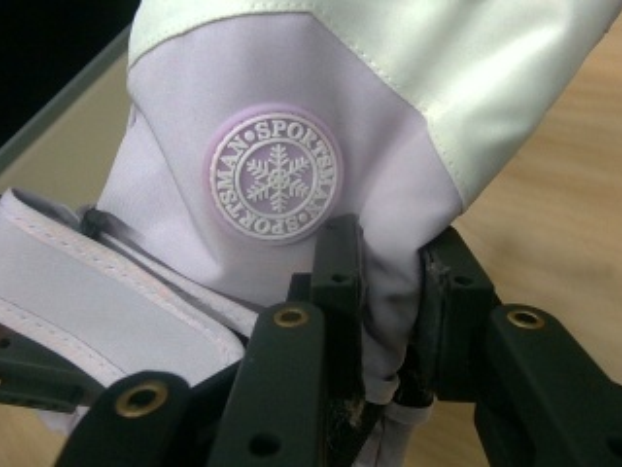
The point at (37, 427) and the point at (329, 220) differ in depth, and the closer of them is the point at (329, 220).
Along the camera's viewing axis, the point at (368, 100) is 8.2 cm out.
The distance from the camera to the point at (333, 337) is 7.6 cm.
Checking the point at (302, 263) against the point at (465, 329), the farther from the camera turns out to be the point at (302, 263).
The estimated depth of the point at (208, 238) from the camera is 9.5 cm.
